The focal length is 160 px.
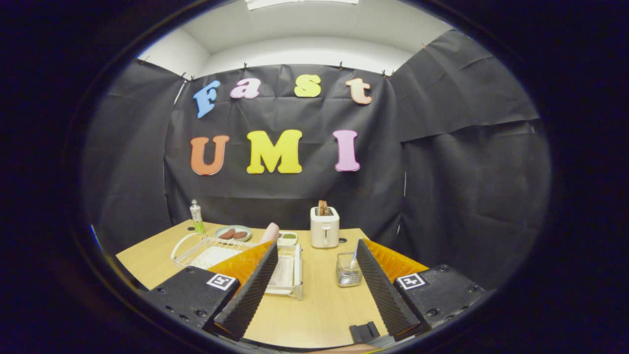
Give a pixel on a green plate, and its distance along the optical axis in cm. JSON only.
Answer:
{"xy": [233, 232], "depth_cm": 69.2}

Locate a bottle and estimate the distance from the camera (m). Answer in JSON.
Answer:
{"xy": [196, 216], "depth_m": 0.605}

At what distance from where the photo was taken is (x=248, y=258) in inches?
4.01

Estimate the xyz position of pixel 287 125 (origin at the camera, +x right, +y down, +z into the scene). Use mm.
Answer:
(-200, -398, 931)

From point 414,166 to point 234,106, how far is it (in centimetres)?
128.7

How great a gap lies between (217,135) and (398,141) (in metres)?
1.241

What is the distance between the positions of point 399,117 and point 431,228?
35.22 inches

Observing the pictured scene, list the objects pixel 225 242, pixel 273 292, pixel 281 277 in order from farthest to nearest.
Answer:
pixel 225 242 > pixel 281 277 > pixel 273 292

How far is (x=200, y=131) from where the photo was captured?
81.5cm

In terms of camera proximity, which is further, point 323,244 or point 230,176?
point 230,176

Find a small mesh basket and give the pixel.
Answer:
(348,276)

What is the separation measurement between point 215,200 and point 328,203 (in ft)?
2.434

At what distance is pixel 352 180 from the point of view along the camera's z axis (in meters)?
0.991

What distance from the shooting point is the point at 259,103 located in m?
0.887

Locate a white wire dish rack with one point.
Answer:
(192, 248)

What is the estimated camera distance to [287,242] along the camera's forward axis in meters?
0.677

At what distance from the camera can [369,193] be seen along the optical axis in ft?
3.291

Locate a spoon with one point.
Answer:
(355, 253)

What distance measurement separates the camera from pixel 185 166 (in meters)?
0.804

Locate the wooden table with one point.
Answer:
(319, 304)

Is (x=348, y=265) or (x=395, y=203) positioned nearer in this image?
(x=348, y=265)

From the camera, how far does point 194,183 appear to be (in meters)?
0.830

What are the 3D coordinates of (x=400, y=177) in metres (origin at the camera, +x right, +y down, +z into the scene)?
(0.558, -0.027, 0.988)
